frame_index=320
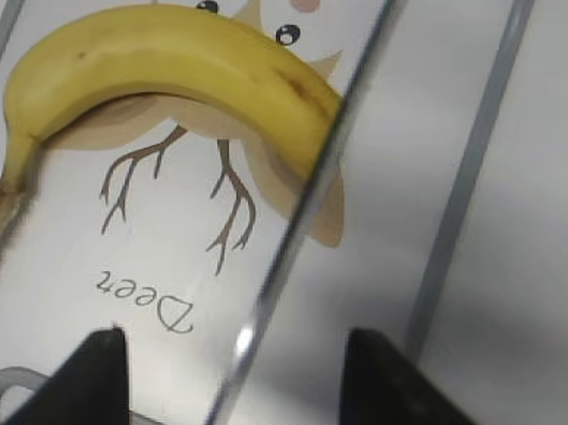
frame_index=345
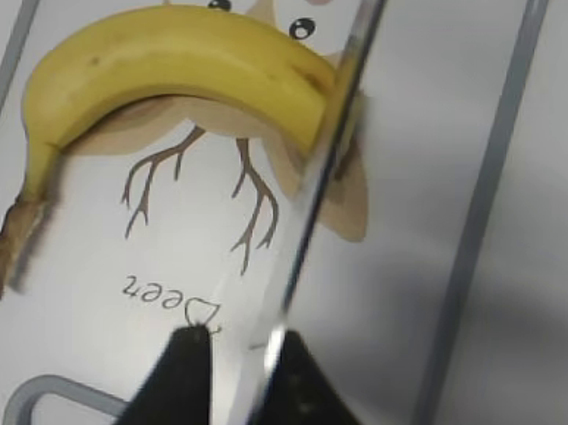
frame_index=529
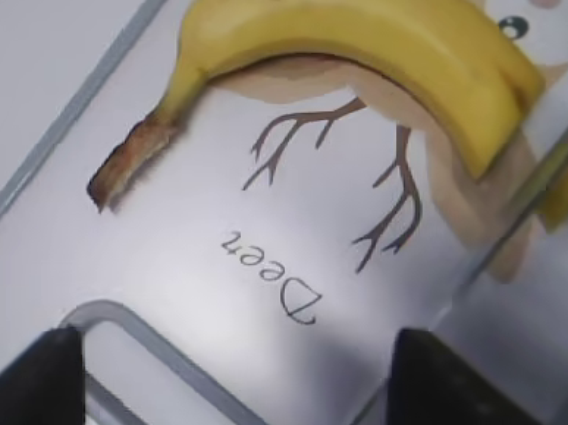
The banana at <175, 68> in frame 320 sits 28.5 cm from the camera.
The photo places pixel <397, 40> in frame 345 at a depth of 30.6 cm.
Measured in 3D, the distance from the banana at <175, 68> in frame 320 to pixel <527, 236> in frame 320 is 15.9 cm.
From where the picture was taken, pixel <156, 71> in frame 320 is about 28.6 cm away.
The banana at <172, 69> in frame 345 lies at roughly 28.4 cm from the camera.
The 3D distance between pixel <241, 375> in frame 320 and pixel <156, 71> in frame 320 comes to 13.0 cm.
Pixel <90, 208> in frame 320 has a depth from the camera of 31.0 cm.
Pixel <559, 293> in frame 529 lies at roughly 26.1 cm from the camera.
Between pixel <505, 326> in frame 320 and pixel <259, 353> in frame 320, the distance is 10.0 cm.
